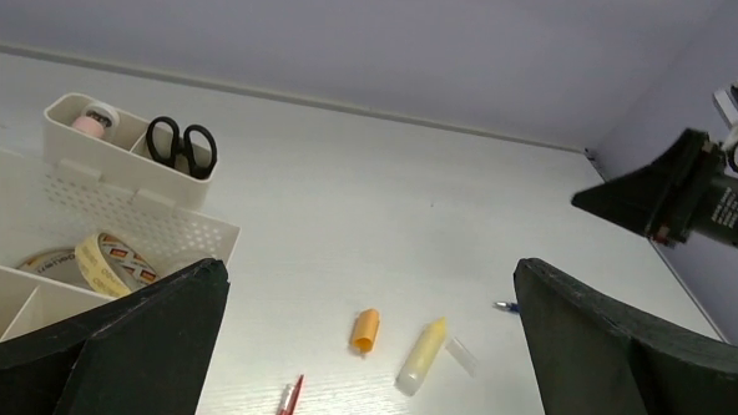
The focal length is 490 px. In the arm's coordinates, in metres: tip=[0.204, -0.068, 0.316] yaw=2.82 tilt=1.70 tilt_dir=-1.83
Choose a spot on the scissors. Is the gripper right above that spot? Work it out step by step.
Scissors: pixel (181, 145)
Going straight down, the gripper lands: below the image
Error right in the image ≈ -0.110 m
Error up in the image ≈ 0.236 m
Image right, in the arm's axes = (cos(yaw), sin(yaw)) = (cos(2.82), sin(2.82)) = (-0.949, 0.316)
Image up, in the arm's axes = (-sin(yaw), cos(yaw)) = (-0.316, -0.949)
Move = error right * image right + error up * image up = -0.110 * (-0.949, 0.316) + 0.236 * (-0.316, -0.949) = (0.030, -0.259) m
Target = tip + move = (0.204, -0.068) + (0.030, -0.259) = (0.234, -0.327) m
Length of the move = sqrt(0.030^2 + (-0.259)^2) = 0.261 m
Lined up (within 0.02 m)? 0.261 >= 0.02, so no
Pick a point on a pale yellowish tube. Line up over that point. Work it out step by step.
Pale yellowish tube: pixel (416, 365)
Going straight down, the gripper lands: below the image
Error right in the image ≈ 0.159 m
Error up in the image ≈ 0.163 m
Image right, in the arm's axes = (cos(yaw), sin(yaw)) = (cos(2.82), sin(2.82)) = (-0.949, 0.316)
Image up, in the arm's axes = (-sin(yaw), cos(yaw)) = (-0.316, -0.949)
Move = error right * image right + error up * image up = 0.159 * (-0.949, 0.316) + 0.163 * (-0.316, -0.949) = (-0.202, -0.104) m
Target = tip + move = (0.204, -0.068) + (-0.202, -0.104) = (0.002, -0.172) m
Length of the move = sqrt((-0.202)^2 + (-0.104)^2) = 0.227 m
Lined up to begin with (within 0.02 m)? 0.227 >= 0.02, so no
